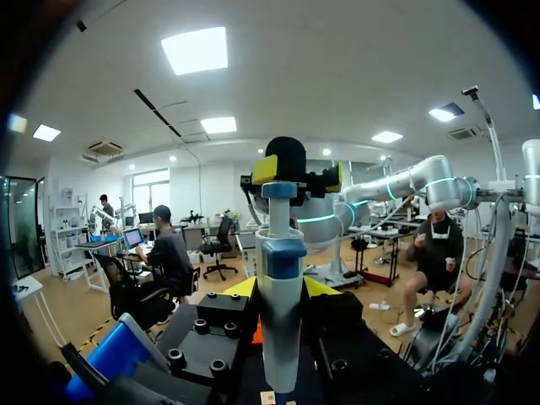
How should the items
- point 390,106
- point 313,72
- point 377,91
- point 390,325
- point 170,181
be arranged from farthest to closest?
point 170,181 > point 390,106 > point 377,91 > point 313,72 > point 390,325

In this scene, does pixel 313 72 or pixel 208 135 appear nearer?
pixel 313 72

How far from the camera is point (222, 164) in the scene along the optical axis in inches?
199.37

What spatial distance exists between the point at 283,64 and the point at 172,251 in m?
2.192

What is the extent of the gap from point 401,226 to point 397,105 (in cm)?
218.7

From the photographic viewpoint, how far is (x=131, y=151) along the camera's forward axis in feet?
9.724

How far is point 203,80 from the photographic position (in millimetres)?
1531

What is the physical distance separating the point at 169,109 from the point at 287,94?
171.1 cm

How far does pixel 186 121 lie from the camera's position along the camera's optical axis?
7.974 ft

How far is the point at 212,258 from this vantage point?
3.508 m

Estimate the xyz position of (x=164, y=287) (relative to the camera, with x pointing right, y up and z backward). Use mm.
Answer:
(-1112, -746, -1375)

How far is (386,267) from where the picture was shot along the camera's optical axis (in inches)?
102.73

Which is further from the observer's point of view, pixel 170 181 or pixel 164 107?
pixel 170 181

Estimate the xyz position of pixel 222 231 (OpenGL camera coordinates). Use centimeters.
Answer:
(-96.2, -35.7, -298.0)

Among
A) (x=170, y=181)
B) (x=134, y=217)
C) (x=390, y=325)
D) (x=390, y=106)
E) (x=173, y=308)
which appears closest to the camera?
(x=173, y=308)

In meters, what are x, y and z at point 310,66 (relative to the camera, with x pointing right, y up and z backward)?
(0.350, 1.584, -1.462)

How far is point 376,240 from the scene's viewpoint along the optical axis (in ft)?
13.745

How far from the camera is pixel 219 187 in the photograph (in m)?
5.056

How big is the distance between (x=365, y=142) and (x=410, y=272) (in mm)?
3332

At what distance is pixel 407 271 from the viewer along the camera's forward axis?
223.9 centimetres

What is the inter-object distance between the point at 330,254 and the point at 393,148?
11.953 ft

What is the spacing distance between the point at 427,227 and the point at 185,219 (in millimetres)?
4556

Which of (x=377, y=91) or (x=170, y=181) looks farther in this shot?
(x=170, y=181)
